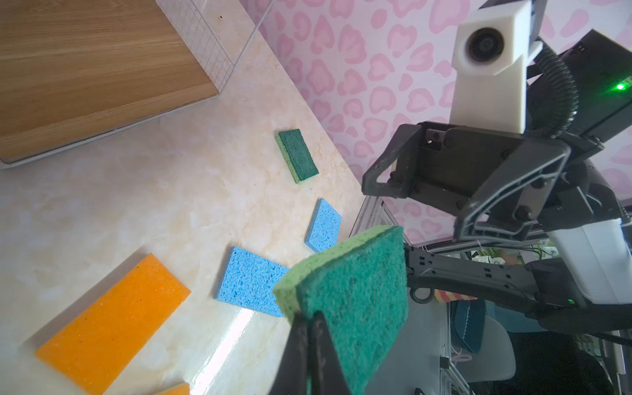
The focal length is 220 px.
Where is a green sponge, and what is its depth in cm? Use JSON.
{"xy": [290, 142], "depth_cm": 51.2}
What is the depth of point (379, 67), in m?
0.566
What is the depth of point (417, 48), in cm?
51.3
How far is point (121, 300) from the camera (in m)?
0.244
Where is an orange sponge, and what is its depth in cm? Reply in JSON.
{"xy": [95, 346], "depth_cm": 22.2}
